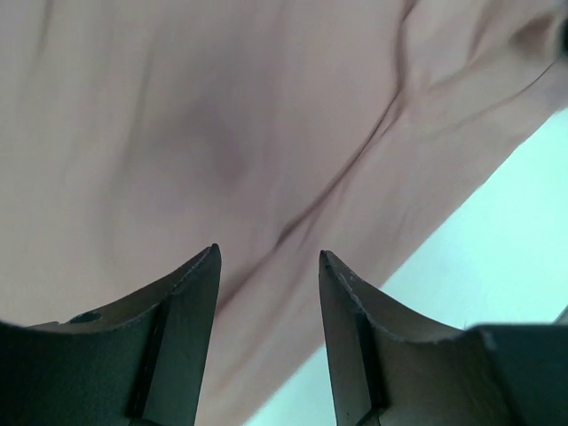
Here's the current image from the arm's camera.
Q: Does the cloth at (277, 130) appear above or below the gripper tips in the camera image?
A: The cloth at (277, 130) appears above the gripper tips in the camera image.
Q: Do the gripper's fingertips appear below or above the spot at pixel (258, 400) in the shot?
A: The gripper's fingertips appear above the spot at pixel (258, 400) in the shot.
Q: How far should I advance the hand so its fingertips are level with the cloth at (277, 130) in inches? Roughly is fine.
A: In the pointing direction, the distance still to close between the jaws and the cloth is 4 inches.
